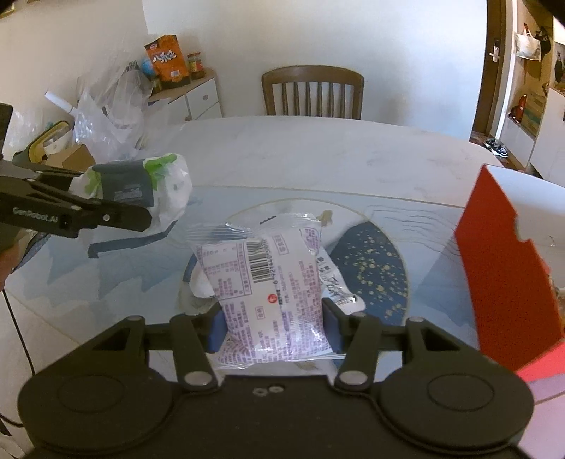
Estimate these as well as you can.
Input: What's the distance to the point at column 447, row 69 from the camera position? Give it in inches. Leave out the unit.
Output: 31.2
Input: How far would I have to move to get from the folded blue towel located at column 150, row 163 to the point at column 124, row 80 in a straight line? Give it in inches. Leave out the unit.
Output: not in the image
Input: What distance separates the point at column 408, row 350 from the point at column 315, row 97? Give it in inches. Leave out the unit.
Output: 48.5
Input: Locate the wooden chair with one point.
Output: column 313, row 92
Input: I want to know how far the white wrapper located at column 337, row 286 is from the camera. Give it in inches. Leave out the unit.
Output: 9.8
